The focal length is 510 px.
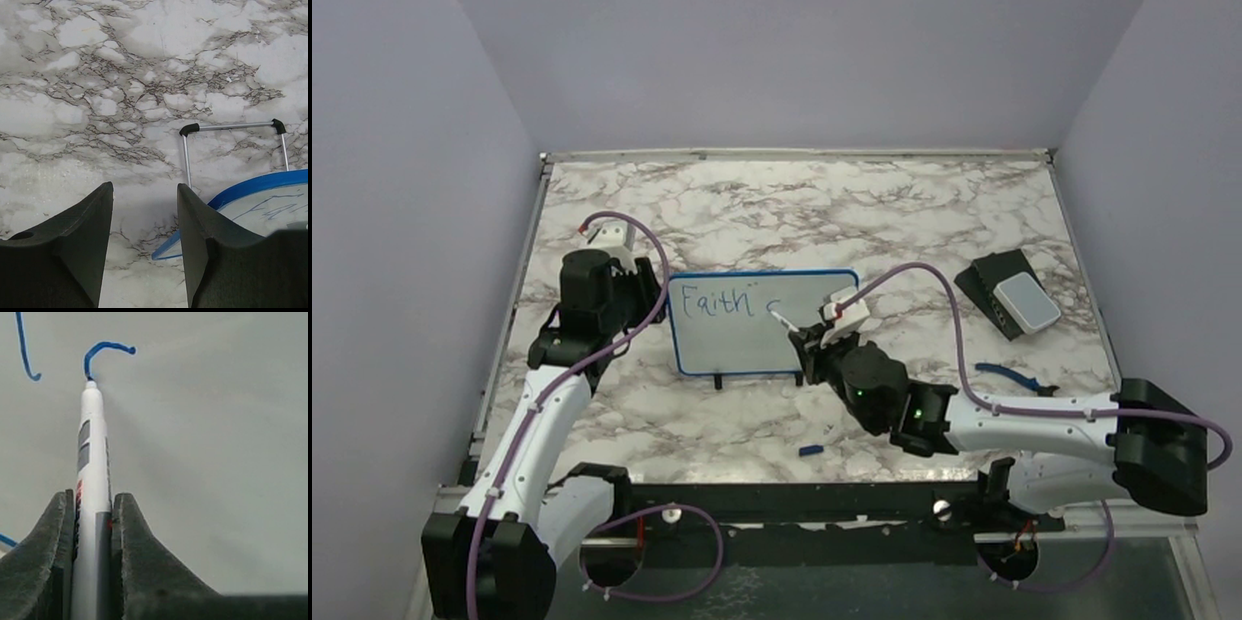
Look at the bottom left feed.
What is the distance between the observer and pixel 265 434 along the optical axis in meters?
0.186

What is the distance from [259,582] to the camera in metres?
0.235

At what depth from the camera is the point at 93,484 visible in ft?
0.465

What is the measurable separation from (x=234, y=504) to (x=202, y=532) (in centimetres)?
2.5

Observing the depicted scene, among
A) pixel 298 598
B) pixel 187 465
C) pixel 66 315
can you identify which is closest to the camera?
pixel 298 598

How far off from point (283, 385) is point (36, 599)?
0.395 ft

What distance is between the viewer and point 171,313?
17.1cm

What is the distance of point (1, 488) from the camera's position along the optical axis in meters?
0.276

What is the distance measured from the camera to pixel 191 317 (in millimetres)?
169

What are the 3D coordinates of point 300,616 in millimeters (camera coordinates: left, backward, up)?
(-10, -36, -10)

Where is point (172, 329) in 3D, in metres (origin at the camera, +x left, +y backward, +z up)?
(-0.006, -0.174, 0.047)

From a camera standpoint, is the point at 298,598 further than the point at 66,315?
No

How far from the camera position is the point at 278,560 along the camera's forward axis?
0.222m

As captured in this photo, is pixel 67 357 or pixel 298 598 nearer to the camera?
pixel 298 598

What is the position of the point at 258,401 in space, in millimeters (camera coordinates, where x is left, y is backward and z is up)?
(-36, -178, 22)

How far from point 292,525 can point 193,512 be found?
4.2 centimetres

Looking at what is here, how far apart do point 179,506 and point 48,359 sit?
3.33 inches

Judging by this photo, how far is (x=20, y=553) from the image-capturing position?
103 millimetres

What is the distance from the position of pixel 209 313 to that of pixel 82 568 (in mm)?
95

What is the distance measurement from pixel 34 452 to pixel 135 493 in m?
0.054

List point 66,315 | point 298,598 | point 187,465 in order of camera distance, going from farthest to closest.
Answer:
point 187,465
point 66,315
point 298,598

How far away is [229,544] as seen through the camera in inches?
9.00
